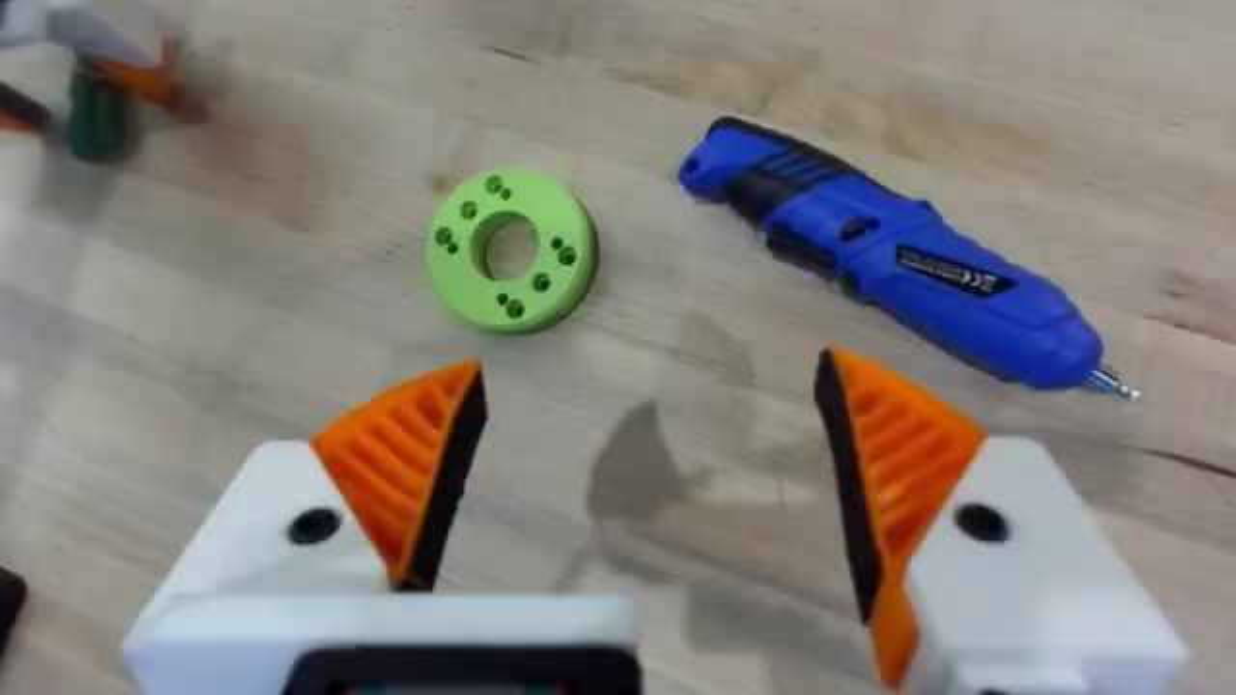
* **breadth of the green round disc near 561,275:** 3.6 inches
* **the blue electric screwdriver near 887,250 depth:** 12.5 inches
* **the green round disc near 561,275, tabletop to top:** 0.8 inches
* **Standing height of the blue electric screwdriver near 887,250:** 1.9 inches
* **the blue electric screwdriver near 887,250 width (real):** 1.8 inches
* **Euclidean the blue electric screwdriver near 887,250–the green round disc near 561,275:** 6.2 inches
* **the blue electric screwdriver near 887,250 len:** 8.9 inches
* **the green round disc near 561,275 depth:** 14.3 inches
